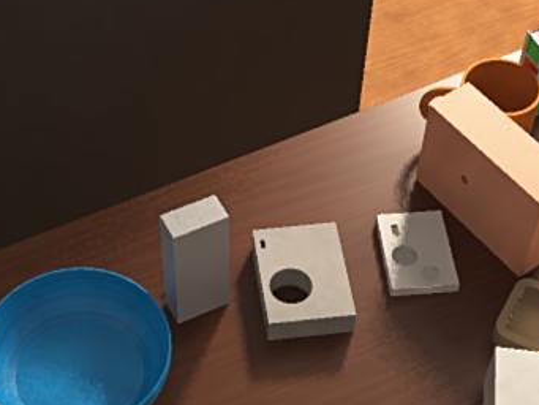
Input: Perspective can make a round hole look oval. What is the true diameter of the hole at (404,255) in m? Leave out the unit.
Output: 0.025
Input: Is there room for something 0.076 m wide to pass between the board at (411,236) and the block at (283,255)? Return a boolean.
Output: false
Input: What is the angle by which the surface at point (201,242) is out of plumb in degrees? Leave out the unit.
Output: 0
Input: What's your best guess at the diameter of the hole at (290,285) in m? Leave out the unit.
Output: 0.040
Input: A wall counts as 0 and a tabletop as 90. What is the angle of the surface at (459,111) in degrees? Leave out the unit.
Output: 90
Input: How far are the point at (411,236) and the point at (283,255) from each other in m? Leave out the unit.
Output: 0.129
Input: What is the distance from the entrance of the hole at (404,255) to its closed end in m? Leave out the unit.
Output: 0.009
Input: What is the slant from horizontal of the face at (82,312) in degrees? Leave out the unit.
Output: 38
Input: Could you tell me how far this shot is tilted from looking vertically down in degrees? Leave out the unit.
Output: 39
